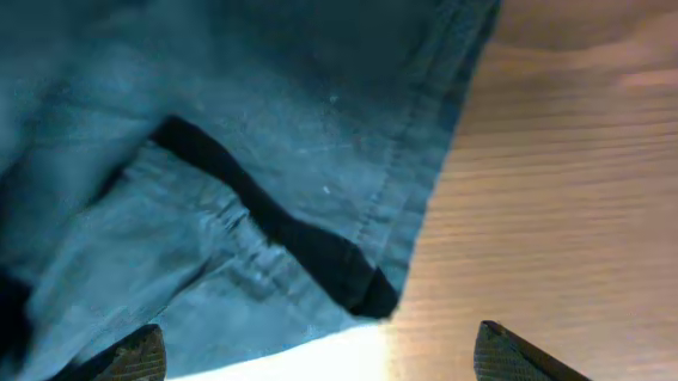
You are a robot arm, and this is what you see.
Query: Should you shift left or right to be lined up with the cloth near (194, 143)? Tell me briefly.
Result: left
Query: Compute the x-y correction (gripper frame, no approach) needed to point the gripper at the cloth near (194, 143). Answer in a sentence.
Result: Go 1.8 inches left and 1.4 inches up.
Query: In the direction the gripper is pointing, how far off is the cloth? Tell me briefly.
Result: 2.6 inches forward.
